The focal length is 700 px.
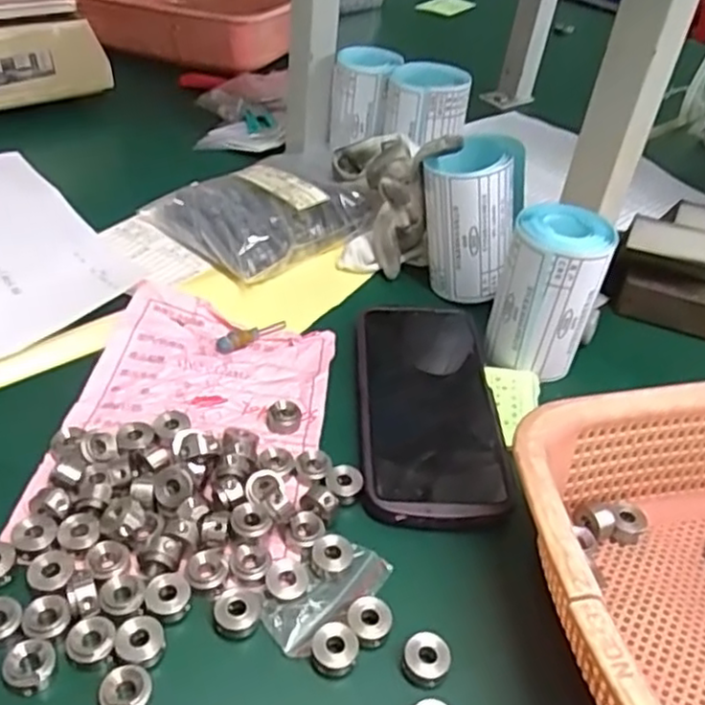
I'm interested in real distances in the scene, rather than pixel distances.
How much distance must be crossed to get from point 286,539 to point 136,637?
8.1cm

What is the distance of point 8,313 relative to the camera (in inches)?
17.87

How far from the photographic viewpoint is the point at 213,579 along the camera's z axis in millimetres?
314

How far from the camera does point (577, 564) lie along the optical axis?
26.1 centimetres

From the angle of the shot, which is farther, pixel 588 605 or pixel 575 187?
pixel 575 187

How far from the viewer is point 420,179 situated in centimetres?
47.3

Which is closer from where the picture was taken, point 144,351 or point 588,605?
point 588,605

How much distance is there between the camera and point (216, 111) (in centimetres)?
73.8

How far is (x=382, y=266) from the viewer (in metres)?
0.52

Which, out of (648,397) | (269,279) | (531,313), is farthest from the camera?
(269,279)

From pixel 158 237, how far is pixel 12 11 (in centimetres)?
27.8

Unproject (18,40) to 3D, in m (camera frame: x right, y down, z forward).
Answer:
(-0.305, -0.285, 0.638)

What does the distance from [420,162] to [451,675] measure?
0.31 m

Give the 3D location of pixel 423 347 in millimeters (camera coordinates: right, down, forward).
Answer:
(56, -4, 545)

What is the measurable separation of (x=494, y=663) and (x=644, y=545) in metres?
0.11

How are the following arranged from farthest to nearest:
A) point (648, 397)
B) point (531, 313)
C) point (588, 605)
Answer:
point (531, 313)
point (648, 397)
point (588, 605)

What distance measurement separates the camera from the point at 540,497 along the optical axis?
0.29 metres

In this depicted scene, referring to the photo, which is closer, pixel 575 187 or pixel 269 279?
pixel 575 187

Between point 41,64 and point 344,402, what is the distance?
1.595 feet

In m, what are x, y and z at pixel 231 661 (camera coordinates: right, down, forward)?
(-0.052, 0.133, 0.301)

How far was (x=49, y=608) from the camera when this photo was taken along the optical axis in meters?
0.30

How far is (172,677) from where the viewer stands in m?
0.30

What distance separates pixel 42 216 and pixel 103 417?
237 millimetres
